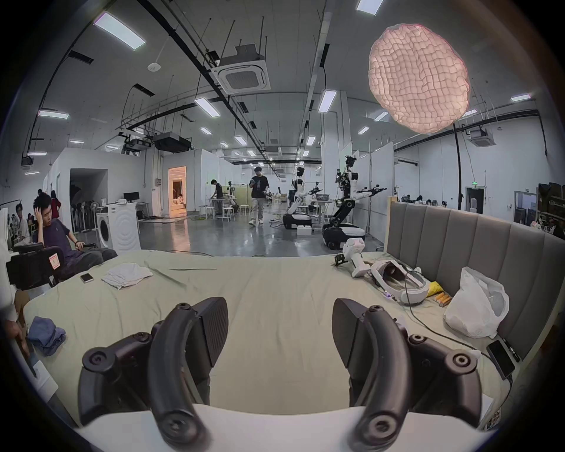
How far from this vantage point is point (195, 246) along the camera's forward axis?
2.820 meters

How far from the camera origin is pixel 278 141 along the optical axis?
285.16 inches

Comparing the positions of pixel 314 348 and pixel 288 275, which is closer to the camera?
pixel 314 348

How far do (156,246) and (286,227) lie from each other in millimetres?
2964

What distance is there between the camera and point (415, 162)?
5993 millimetres

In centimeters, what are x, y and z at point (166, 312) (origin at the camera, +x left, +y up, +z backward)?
(39.5, -29.2, -42.6)

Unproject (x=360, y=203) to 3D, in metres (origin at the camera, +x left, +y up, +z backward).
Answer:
(-1.809, 0.541, -3.598)

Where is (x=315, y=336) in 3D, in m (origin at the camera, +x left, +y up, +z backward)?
(-0.090, -0.306, -0.395)

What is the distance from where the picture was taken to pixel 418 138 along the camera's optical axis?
4.956 meters

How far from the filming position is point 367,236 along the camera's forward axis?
3.226 meters

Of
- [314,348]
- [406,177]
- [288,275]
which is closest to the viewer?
[314,348]

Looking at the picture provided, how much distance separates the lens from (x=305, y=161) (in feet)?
22.431

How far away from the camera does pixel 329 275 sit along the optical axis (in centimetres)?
76.4

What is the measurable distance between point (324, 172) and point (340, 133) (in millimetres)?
1652

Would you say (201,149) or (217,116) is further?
(201,149)

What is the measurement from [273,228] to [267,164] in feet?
13.335

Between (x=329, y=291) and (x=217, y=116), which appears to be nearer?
(x=329, y=291)

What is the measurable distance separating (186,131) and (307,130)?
518.6cm

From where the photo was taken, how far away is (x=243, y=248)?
9.029ft

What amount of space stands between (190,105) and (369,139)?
22.924ft

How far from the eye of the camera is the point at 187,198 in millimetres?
6336

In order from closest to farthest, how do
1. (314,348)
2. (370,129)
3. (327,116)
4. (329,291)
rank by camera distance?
(314,348), (329,291), (327,116), (370,129)

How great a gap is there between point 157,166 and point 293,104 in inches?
247.45
